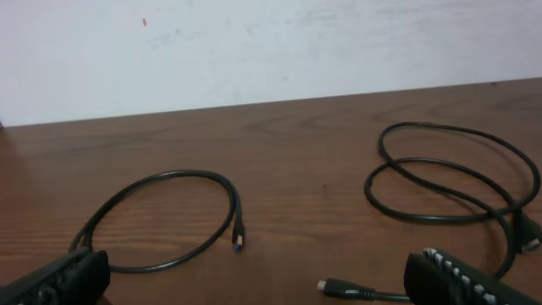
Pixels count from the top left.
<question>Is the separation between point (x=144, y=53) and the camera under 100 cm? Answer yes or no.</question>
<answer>Yes</answer>
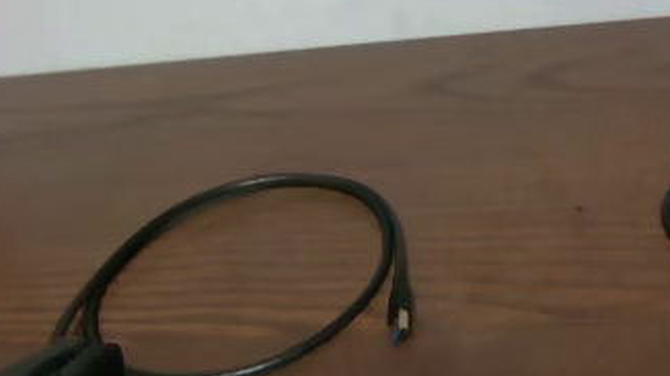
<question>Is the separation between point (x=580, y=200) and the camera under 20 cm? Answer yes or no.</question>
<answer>No</answer>
